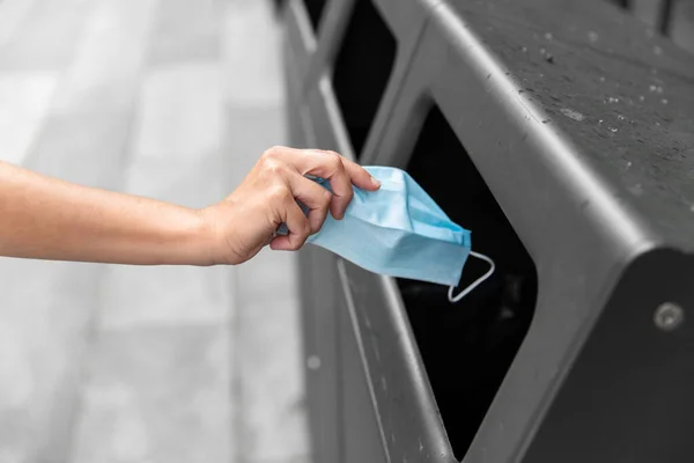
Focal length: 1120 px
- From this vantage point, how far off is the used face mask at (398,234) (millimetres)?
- ~944 mm.
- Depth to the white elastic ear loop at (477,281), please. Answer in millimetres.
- ~948 mm.
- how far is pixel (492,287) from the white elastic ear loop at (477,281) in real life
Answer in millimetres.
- ~204 mm.
